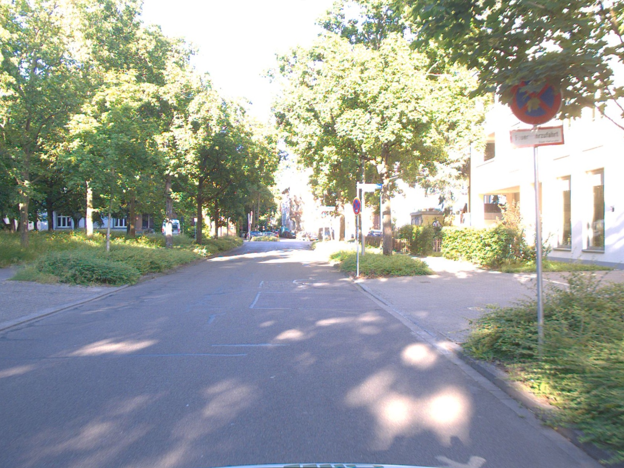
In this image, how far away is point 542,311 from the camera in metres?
7.79

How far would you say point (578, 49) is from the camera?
6564 millimetres

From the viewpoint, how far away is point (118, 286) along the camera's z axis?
60.2 feet

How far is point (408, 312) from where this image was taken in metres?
12.3

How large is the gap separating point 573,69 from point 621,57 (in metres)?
0.45

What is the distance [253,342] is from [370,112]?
13.9m

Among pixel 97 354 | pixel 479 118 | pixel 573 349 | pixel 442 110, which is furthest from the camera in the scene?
pixel 479 118

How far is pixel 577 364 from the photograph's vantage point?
5679 millimetres

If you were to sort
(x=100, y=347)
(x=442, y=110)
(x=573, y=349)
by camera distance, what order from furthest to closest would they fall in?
(x=442, y=110), (x=100, y=347), (x=573, y=349)

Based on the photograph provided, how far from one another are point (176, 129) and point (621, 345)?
30.5m

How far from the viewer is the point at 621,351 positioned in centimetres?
537

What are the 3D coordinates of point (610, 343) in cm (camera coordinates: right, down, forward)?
(277, 97, 592)

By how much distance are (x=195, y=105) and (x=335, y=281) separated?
15.0 metres

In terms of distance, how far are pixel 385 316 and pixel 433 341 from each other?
282 cm

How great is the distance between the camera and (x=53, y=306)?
13449mm

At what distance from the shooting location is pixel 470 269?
23492mm

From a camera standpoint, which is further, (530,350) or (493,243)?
(493,243)

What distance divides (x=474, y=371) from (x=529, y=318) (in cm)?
105

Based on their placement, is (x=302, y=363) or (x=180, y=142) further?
(x=180, y=142)

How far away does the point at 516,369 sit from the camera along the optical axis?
22.2ft

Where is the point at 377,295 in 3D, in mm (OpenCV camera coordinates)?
(1688, 1496, 16235)

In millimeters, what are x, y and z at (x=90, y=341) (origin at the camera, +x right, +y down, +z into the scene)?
(-3184, 1470, 8993)

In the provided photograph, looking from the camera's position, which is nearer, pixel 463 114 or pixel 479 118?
pixel 463 114
